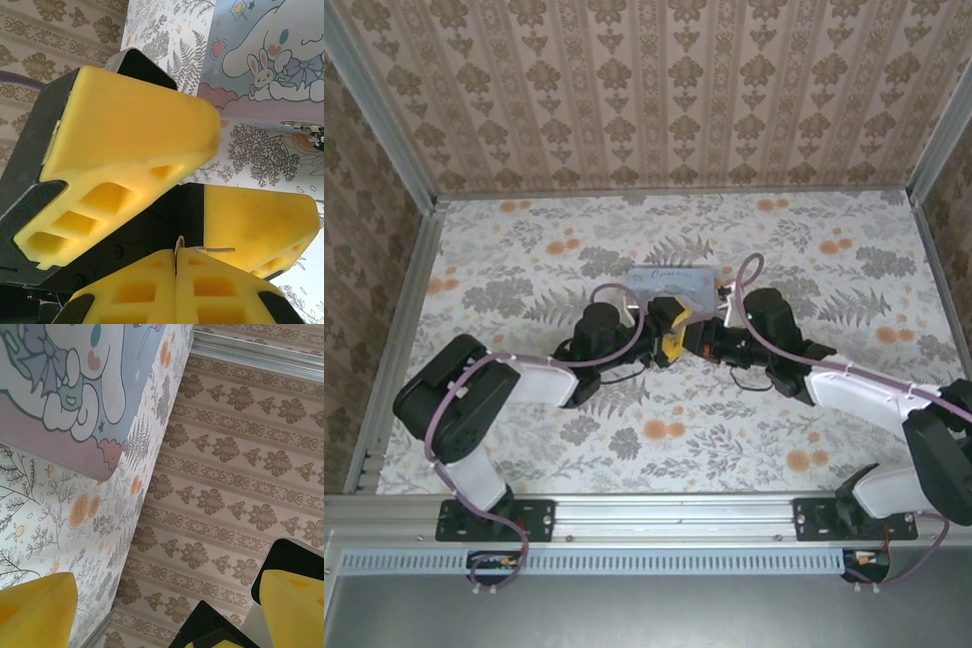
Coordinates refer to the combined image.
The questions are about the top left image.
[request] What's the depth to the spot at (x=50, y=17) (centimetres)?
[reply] roughly 62.0 centimetres
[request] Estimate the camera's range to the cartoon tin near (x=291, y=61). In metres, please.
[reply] roughly 0.137 metres
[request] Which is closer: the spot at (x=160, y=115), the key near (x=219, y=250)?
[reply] the spot at (x=160, y=115)
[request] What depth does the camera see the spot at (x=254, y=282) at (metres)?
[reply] roughly 0.066 metres
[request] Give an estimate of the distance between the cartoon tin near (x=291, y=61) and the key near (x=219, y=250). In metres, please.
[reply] roughly 0.104 metres
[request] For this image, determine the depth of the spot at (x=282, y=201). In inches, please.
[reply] roughly 4.3 inches
